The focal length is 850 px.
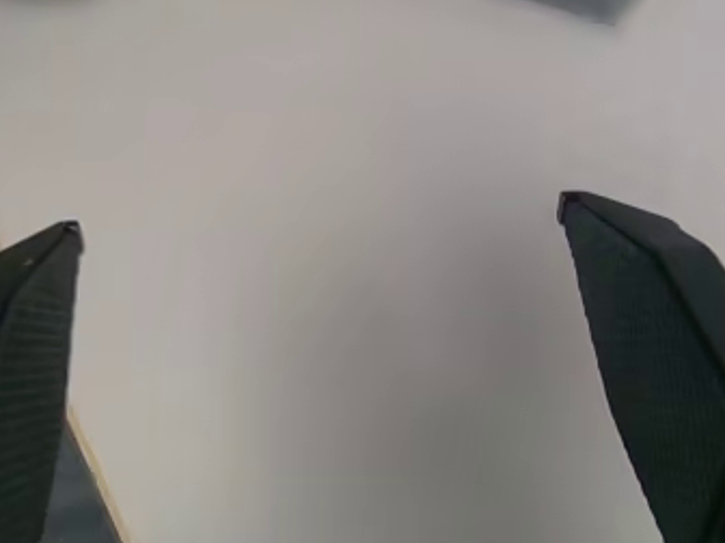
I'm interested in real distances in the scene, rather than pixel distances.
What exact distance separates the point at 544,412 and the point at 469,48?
13.9 centimetres

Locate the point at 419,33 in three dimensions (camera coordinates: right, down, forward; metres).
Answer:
(0.022, -0.092, 0.326)

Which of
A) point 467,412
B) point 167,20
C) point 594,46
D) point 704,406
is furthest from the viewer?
point 167,20

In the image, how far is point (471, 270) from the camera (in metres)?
0.277

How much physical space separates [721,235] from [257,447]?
15.2cm

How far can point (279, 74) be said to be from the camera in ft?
1.101

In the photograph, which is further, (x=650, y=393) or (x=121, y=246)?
(x=121, y=246)

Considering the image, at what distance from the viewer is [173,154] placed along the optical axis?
332mm

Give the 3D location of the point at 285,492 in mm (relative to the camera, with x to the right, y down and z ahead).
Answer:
(-23, 66, 260)

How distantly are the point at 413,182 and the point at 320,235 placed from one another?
3.7cm

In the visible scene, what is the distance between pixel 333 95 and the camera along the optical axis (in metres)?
0.324

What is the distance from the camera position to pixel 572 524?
237 mm

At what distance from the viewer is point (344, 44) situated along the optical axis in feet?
1.096

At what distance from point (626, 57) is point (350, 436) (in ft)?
0.522

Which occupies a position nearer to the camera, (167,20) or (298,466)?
(298,466)

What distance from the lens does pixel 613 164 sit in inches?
11.05

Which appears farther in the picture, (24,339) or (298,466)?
(298,466)

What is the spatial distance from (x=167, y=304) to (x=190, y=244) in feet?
0.081

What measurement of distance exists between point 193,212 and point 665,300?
0.779 ft

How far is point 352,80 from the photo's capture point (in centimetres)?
32.4

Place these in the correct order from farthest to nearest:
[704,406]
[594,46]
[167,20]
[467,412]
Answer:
[167,20] > [594,46] > [467,412] > [704,406]

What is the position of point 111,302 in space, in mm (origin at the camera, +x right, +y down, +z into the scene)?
(-93, 12, 307)

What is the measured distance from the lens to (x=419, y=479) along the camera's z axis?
252 mm
